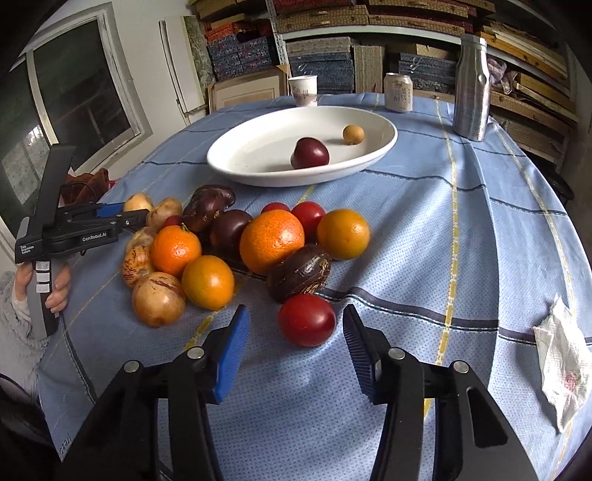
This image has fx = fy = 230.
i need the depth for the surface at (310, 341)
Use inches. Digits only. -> 4.6
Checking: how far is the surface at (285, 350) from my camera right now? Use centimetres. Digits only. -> 12.6
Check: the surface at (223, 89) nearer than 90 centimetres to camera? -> no
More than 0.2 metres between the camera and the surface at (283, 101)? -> yes
